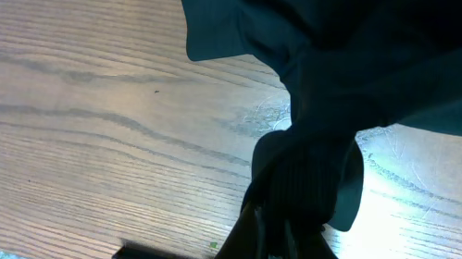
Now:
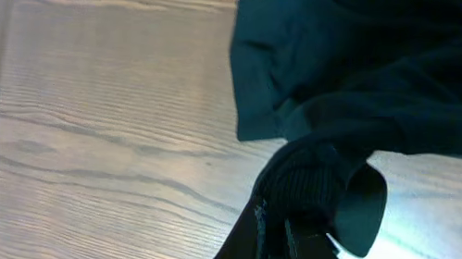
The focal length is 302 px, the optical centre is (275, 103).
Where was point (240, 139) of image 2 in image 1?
[192, 58]
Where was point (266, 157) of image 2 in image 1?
[227, 82]
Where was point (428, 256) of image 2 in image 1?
[430, 194]
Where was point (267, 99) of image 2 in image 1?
out of view
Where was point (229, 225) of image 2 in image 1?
[189, 164]
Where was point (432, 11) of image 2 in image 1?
out of view
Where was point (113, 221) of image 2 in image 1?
[53, 164]
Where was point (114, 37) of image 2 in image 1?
out of view
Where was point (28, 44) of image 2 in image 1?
out of view
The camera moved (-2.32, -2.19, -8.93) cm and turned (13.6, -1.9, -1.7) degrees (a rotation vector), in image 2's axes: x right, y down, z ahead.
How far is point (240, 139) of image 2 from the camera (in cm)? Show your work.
Match in image 1: (192, 58)
Lens distortion: small
Without the rotation = (192, 58) rotated by (-13.6, 1.9, 1.7) degrees = (204, 128)
Parallax in x = 204 - 240 = -36 px
Pixels from centre = 204 - 275 = -71 px
Depth = (focal length · move right - pixels from centre · move ahead) / parallax = (302 · (-2.32) - (-71) · (-8.93)) / (-36) = (-700.64 - 634.03) / (-36) = -1334.67 / (-36) = 37.1 cm
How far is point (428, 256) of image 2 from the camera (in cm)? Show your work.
Match in image 1: (430, 194)
Lens distortion: small
Without the rotation = (430, 194) rotated by (-13.6, 1.9, 1.7) degrees = (457, 288)
Parallax in y = 288 - 256 = 32 px
Pixels from centre = 288 - 103 = 185 px
Depth = (focal length · move down - pixels from centre · move ahead) / parallax = (302 · (-2.19) - 185 · (-8.93)) / 32 = (-661.38 - (-1652.05)) / 32 = 990.67 / 32 = 31.0 cm
